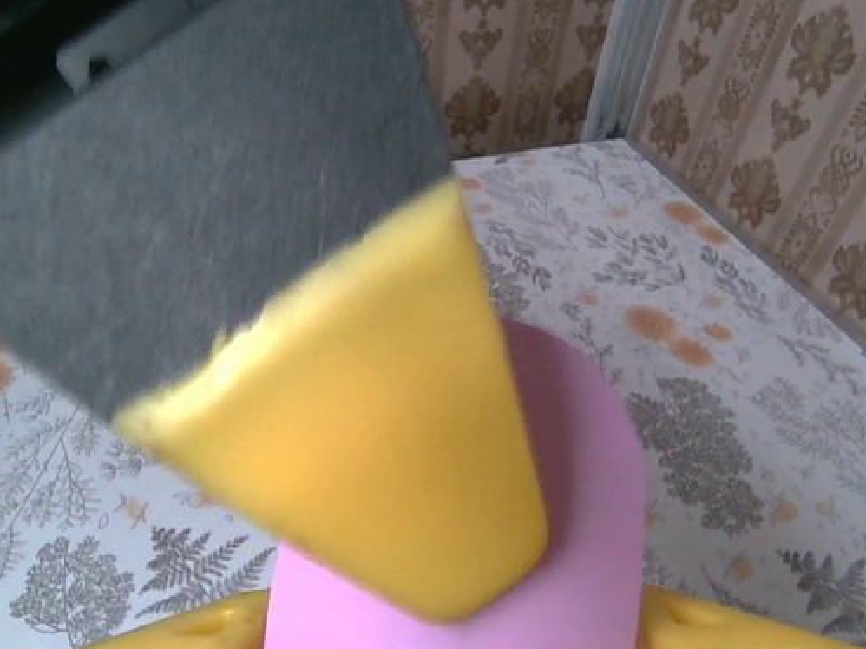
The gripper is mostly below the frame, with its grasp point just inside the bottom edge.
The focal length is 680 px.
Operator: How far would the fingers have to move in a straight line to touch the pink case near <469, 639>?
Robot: Looks like 23 millimeters.
